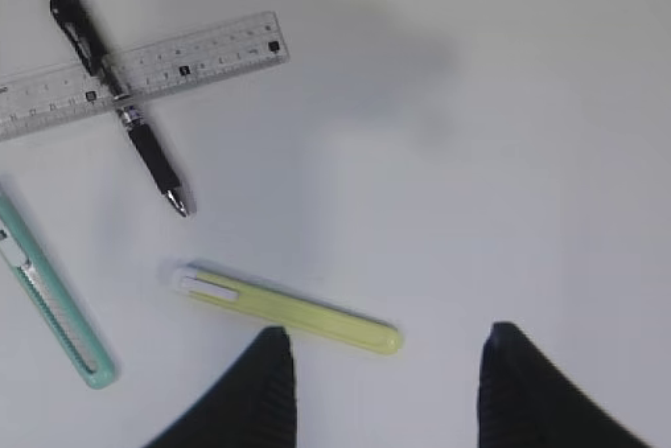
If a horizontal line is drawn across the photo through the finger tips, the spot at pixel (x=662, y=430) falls below it.
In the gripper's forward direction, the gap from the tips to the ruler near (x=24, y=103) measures 0.239 m.
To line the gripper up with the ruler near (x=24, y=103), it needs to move 0.183 m to the left.
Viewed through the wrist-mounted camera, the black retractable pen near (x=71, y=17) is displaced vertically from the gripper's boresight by 0.021 m up.
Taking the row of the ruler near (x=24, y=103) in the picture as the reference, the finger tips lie below it.
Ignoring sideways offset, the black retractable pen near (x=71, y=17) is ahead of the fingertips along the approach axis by 0.264 m.
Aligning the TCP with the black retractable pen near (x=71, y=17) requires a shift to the left.
